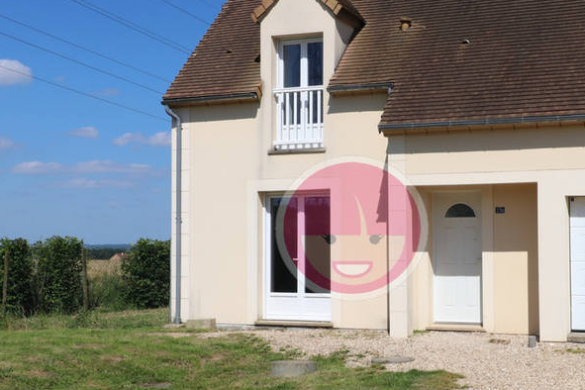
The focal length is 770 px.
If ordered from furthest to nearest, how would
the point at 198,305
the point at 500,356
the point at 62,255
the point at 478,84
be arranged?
the point at 62,255, the point at 198,305, the point at 478,84, the point at 500,356

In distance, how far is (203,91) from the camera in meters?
15.7

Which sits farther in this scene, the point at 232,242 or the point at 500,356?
the point at 232,242

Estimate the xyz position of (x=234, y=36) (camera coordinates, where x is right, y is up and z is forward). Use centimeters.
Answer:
(-123, 340, 1685)

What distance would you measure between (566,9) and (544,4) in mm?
491

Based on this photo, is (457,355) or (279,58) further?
(279,58)

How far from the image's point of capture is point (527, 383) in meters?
9.37

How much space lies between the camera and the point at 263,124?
15350 mm

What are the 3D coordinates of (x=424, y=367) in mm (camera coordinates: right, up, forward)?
(1838, -2410, 10556)

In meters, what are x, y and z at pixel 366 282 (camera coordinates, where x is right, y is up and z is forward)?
(1.41, -1.65, 14.41)

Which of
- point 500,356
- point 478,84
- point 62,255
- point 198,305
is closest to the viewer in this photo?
point 500,356

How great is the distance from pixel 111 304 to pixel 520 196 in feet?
37.3

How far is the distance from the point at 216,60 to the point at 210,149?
76.8 inches

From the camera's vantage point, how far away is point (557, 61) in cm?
1303

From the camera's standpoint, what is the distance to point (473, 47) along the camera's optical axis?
46.6 feet

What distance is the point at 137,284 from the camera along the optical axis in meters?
20.7

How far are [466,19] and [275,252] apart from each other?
19.4ft

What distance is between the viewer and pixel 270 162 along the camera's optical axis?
50.1 feet

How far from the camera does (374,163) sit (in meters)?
14.4

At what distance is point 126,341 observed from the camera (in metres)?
13.1

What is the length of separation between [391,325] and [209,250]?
4.23 meters

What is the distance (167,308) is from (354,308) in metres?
7.96
